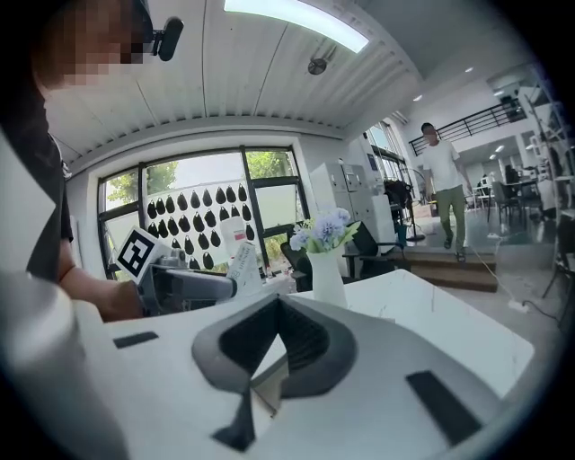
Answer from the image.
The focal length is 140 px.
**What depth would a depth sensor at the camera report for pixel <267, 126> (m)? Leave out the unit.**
1.87

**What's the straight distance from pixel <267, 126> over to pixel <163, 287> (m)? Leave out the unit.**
2.45

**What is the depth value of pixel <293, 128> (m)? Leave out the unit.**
2.06

